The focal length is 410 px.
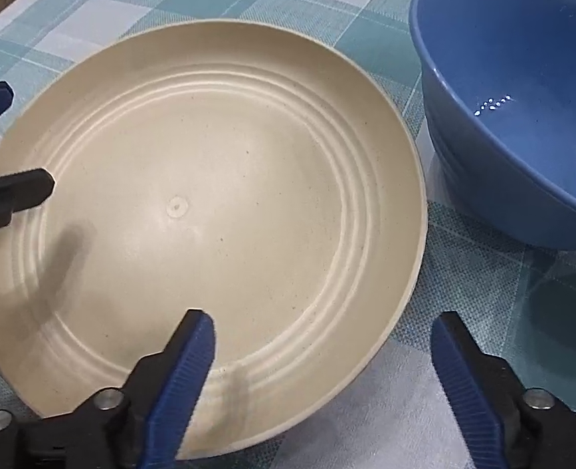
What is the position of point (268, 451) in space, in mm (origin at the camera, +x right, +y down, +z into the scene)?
(-9, 87, 147)

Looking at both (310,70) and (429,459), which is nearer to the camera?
(429,459)

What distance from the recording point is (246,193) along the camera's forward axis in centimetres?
18.2

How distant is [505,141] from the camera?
20.3 centimetres

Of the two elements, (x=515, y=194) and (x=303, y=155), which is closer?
(x=515, y=194)

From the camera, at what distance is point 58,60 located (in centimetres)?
24.9

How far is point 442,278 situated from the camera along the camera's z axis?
0.18 meters

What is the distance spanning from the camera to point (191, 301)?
0.543 ft

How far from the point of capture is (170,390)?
0.08 meters

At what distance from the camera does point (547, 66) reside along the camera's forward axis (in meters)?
0.19

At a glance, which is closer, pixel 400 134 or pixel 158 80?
pixel 400 134

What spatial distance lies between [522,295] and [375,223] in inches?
3.50

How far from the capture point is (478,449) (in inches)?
2.83

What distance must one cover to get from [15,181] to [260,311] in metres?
0.11

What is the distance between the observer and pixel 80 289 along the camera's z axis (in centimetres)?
16.4

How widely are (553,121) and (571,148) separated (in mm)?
21

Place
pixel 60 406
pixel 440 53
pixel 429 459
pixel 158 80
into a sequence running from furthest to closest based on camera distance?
pixel 158 80 > pixel 440 53 > pixel 429 459 > pixel 60 406

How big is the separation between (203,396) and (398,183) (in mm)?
111

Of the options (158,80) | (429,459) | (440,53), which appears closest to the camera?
(429,459)

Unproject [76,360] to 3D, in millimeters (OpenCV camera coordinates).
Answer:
(-88, 52, 146)

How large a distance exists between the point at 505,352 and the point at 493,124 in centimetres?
12.6

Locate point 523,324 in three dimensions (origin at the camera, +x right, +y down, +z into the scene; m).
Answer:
(0.112, 0.045, 0.168)

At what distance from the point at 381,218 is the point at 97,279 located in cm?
12.5
